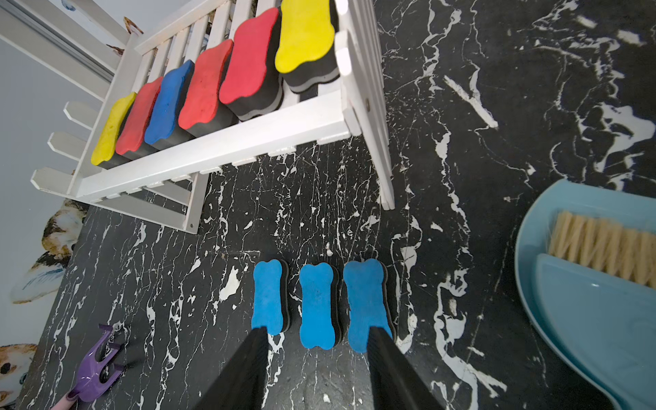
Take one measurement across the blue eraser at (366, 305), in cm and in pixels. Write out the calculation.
Real size ≈ 3.2 cm
Edges: (350, 308), (386, 303)
Apparent size = √((386 - 350)² + (308 - 303)²) = 36 px
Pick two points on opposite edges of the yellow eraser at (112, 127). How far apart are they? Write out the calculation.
Real size ≈ 6.8 cm
Edges: (98, 165), (125, 96)
Apparent size = √((125 - 98)² + (165 - 96)²) = 74 px
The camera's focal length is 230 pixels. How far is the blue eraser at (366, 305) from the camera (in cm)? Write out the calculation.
Distance from the camera = focal length × real size / apparent size = 230 × 3.2 / 36 = 20.4 cm
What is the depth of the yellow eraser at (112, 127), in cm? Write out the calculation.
Distance from the camera = focal length × real size / apparent size = 230 × 6.8 / 74 = 21.1 cm
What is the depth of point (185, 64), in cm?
18.7
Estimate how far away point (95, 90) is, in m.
0.254
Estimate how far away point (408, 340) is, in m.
0.197
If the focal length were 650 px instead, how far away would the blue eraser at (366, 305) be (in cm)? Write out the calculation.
Distance from the camera = focal length × real size / apparent size = 650 × 3.2 / 36 = 57.8 cm
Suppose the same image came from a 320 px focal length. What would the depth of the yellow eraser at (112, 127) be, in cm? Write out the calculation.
Distance from the camera = focal length × real size / apparent size = 320 × 6.8 / 74 = 29.4 cm
